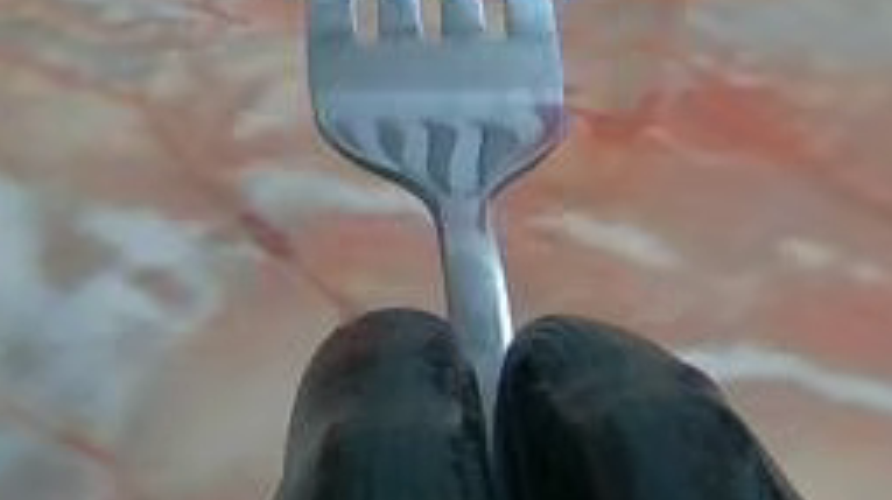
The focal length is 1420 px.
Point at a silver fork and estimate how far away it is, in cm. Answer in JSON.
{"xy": [459, 110], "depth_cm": 13.0}
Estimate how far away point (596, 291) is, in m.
0.211
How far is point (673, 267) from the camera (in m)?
0.217
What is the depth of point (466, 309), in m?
0.114
